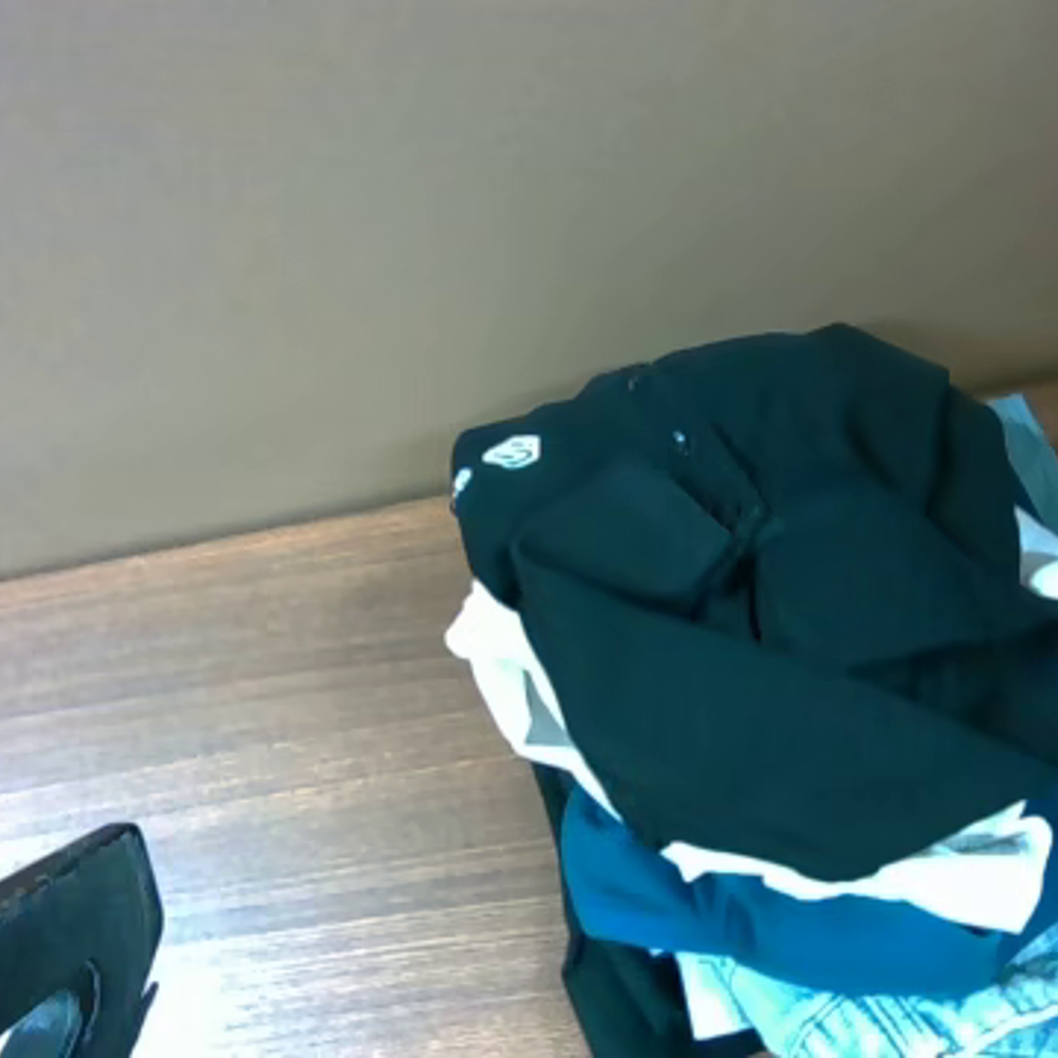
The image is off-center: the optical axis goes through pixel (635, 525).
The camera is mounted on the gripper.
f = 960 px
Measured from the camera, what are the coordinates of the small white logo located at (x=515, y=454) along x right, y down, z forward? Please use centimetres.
(-4.6, -2.8, 37.1)

